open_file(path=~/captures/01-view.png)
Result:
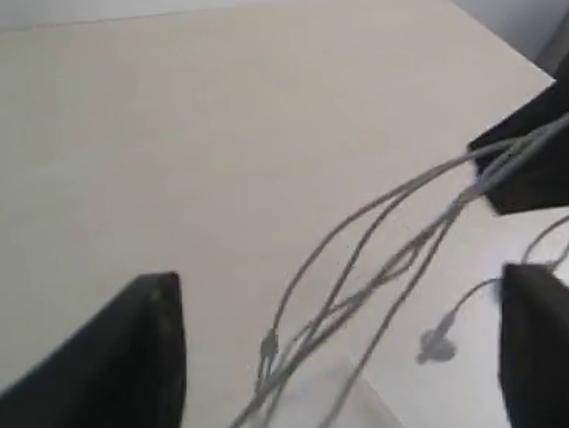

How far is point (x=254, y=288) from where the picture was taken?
I'd say 54.6 cm.
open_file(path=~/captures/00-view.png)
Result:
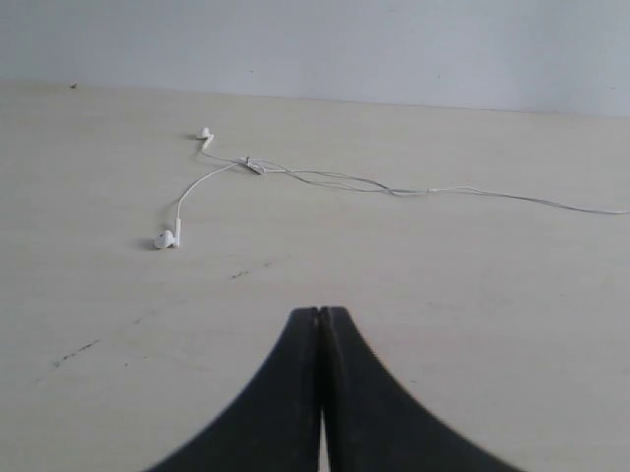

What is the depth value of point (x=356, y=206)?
That's 47.2 cm.
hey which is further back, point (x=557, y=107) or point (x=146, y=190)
Point (x=557, y=107) lies farther out.
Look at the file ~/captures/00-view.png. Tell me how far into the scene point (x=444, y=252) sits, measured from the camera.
Depth: 42.3 cm.
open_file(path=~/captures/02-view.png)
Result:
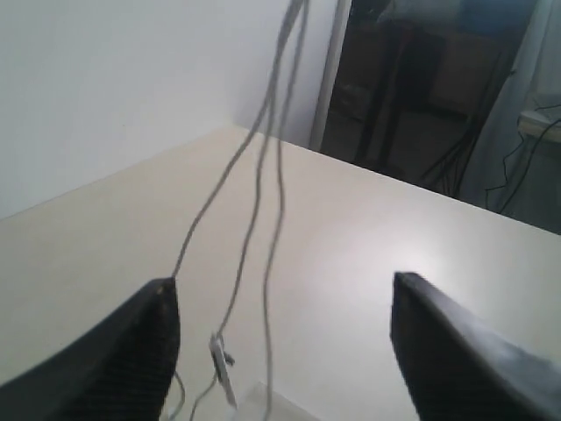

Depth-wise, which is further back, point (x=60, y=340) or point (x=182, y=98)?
Farther: point (x=182, y=98)
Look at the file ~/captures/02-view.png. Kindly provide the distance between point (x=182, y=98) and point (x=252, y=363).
Roughly 52.7 cm.
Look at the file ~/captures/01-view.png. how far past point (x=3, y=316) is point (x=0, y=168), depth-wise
8.3 cm.
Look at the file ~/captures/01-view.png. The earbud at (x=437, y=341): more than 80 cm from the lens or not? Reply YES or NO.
NO
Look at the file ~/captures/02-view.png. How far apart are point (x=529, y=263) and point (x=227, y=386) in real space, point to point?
roughly 50.7 cm
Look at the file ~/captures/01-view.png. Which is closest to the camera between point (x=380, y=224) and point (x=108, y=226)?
Pretty sure it's point (x=108, y=226).
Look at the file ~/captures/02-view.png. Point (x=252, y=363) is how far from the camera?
Close to 42.4 cm.
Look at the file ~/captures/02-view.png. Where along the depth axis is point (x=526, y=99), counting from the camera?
I'd say 168.3 cm.
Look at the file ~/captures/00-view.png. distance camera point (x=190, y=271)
The camera is 38.0 cm from point (x=190, y=271).
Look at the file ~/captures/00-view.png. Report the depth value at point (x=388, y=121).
It's roughly 63.9 cm from the lens.
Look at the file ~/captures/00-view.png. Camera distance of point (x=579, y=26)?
It's 63.6 cm away.
